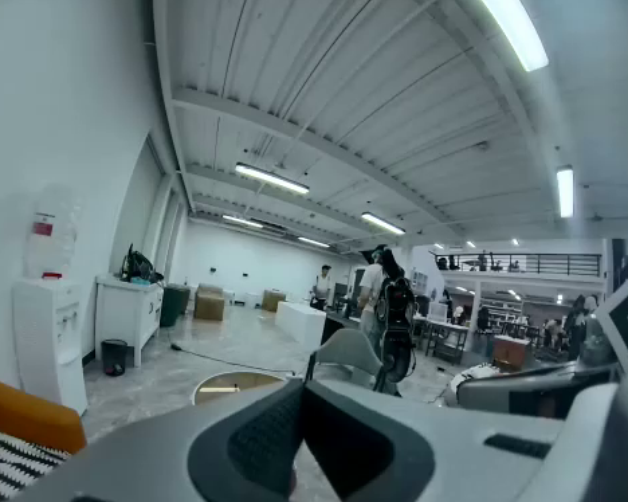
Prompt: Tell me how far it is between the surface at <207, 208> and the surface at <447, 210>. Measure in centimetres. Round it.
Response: 555 centimetres.

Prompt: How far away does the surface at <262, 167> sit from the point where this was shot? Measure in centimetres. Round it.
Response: 337 centimetres.

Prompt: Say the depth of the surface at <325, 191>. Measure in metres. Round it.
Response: 3.95 metres.

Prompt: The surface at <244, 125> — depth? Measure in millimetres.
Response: 2395 millimetres.

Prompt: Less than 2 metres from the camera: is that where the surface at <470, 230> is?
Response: No.

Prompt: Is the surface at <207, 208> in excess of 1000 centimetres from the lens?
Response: No.

